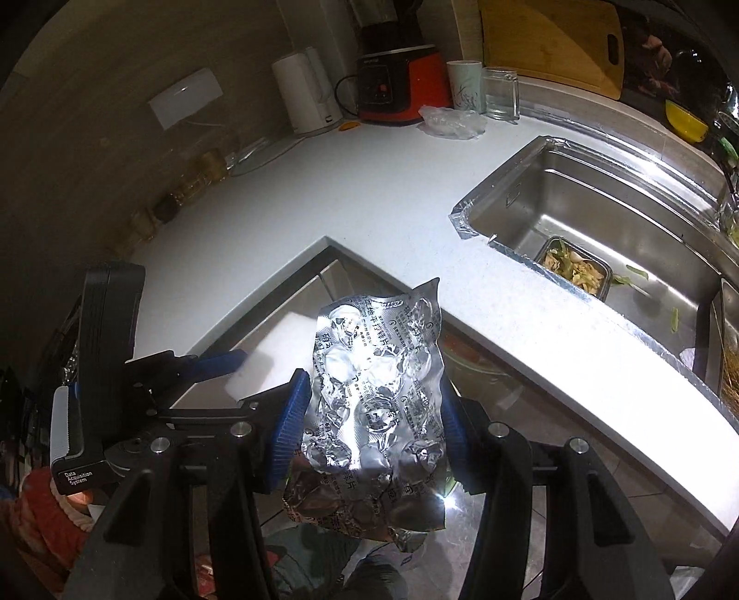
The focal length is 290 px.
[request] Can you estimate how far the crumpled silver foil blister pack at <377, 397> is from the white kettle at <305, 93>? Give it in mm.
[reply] 752 millimeters.
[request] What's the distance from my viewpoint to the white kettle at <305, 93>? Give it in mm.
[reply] 566 millimeters.
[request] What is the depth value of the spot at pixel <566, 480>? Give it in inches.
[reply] 2.0 inches.
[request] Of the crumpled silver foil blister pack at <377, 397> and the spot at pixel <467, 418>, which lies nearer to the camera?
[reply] The spot at pixel <467, 418>.
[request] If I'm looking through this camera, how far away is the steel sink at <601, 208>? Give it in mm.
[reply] 414 millimeters.
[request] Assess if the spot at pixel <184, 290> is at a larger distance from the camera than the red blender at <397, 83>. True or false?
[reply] False.
